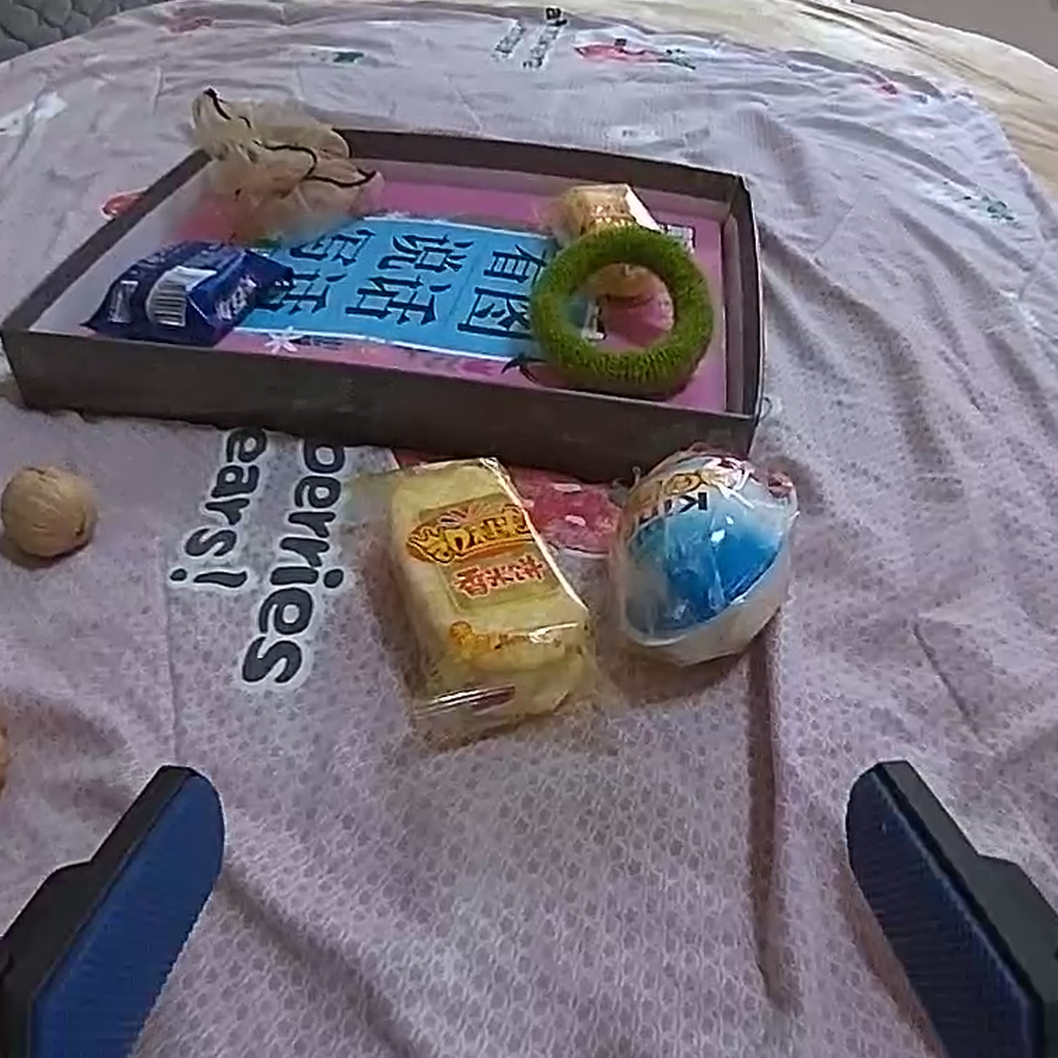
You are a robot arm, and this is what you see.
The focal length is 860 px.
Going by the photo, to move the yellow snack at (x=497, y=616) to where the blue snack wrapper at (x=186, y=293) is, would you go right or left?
left

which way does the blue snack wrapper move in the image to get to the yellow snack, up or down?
down

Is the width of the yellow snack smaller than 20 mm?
no

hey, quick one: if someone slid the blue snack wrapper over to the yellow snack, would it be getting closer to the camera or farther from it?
closer

